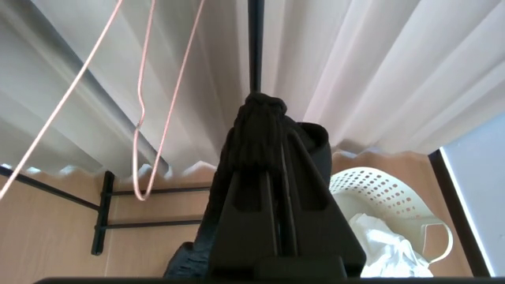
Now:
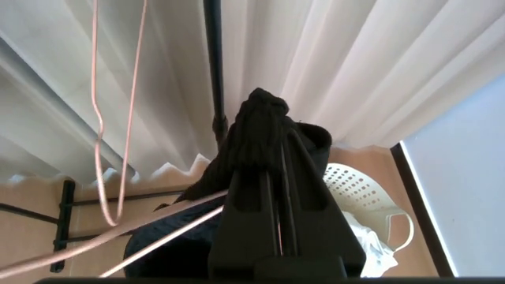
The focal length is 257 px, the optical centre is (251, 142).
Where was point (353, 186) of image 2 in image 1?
[385, 192]
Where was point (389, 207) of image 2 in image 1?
[425, 216]
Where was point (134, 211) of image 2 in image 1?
[167, 204]
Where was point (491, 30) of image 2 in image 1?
out of view
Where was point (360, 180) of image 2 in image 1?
[394, 186]
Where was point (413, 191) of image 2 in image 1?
[452, 200]
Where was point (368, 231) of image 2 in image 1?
[400, 239]
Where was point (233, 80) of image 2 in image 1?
[267, 81]
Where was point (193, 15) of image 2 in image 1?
[233, 17]
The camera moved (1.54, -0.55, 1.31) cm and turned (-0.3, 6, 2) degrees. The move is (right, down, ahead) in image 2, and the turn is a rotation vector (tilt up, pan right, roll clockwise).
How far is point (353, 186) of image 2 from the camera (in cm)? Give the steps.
Same point in image 1: (385, 192)
Lens distortion: small
Without the rotation = (385, 192) rotated by (0.3, -6, -2) degrees = (354, 184)
Disparity in y = 184 - 186 = -2 px, too small to triangulate
Depth by eye ≈ 116.8 cm
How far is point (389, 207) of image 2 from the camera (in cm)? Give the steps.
Same point in image 1: (425, 216)
Lens distortion: small
Without the rotation = (425, 216) rotated by (0.3, -6, -2) degrees = (390, 205)
Disparity in y = 205 - 207 = -2 px, too small to triangulate
Depth by eye ≈ 102.0 cm
